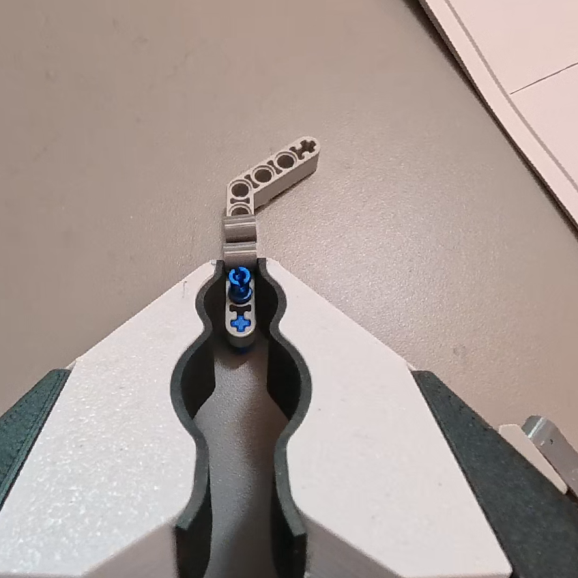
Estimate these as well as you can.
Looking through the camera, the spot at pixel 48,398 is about 0.08 m away.
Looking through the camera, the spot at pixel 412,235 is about 0.16 m away.
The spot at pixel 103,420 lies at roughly 0.08 m from the camera.
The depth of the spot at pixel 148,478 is 0.07 m.
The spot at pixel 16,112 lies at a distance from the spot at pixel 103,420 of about 0.13 m.
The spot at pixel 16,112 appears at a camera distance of 0.17 m.
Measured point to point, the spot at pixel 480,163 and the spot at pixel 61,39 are 0.14 m apart.
